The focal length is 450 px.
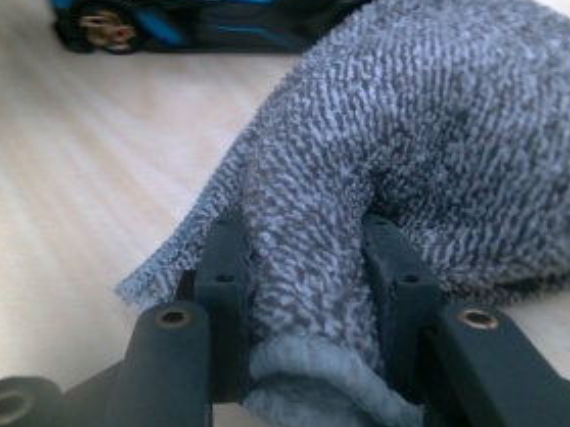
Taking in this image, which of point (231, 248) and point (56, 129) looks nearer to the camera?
point (231, 248)

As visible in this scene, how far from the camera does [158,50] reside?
0.523ft

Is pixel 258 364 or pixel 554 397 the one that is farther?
pixel 258 364

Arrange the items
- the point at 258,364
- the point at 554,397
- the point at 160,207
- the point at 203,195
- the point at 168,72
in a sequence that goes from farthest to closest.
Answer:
the point at 168,72, the point at 160,207, the point at 203,195, the point at 258,364, the point at 554,397

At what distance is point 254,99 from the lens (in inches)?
5.98

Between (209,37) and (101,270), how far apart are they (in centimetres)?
8.7

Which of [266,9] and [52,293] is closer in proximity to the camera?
[52,293]

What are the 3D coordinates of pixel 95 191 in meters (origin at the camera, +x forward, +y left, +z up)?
(0.136, 0.060, 0.007)

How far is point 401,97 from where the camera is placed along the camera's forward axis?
90mm

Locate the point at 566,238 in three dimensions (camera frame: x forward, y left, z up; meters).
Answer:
(0.082, -0.050, -0.004)

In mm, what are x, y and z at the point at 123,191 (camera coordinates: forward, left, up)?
(136, 50, 7)

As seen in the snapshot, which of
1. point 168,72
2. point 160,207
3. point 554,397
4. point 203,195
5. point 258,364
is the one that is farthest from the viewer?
point 168,72

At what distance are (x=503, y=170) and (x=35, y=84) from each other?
15.3 centimetres

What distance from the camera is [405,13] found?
10.7 cm

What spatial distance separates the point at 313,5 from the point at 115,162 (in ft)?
0.267

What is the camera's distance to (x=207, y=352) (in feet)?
0.199

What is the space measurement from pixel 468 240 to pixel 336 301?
31 mm

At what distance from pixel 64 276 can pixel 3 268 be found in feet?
0.063

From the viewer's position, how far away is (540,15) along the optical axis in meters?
0.101

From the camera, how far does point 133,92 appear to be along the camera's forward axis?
15.3 centimetres

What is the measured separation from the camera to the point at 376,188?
3.70 inches

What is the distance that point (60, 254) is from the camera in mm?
126

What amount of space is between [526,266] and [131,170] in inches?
4.35
